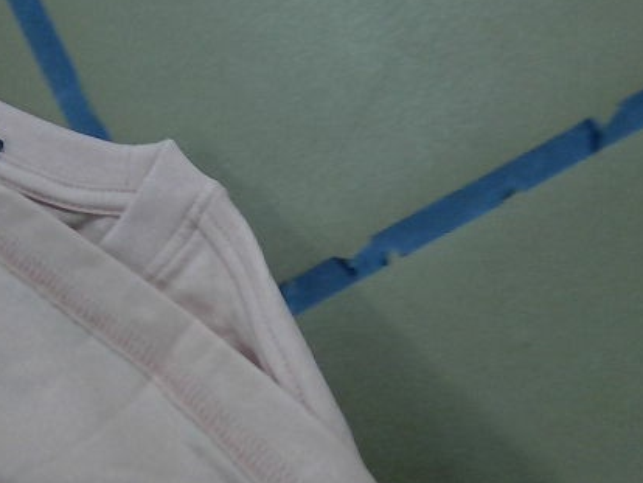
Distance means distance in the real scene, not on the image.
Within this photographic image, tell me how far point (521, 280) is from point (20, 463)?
0.471 feet

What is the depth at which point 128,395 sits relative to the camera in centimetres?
19.0

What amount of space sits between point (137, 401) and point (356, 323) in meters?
0.063

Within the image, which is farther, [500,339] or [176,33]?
[176,33]

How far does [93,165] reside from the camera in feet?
0.698

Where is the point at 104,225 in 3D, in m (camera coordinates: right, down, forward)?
(-0.064, -0.005, 0.209)

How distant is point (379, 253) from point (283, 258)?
2.8 cm

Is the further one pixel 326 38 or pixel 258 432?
pixel 326 38

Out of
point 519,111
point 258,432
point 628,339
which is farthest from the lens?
point 519,111

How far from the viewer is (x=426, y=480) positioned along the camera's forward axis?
0.186m

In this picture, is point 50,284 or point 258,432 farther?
point 50,284

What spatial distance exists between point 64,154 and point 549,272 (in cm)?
14.5

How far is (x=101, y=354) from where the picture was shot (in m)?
0.195

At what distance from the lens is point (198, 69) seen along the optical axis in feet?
0.748

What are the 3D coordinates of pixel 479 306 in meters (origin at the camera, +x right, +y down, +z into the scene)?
(0.043, 0.018, 0.197)

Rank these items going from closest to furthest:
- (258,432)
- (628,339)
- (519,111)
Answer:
(258,432)
(628,339)
(519,111)

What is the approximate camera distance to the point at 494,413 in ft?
0.618

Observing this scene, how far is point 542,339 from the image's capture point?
0.639 feet

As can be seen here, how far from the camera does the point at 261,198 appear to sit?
214 millimetres

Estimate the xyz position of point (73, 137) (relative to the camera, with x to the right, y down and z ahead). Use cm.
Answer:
(-7.6, -3.2, 21.8)

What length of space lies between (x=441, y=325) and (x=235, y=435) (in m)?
0.063

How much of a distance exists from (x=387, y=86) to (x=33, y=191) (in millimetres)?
111

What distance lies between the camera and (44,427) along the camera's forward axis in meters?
0.187
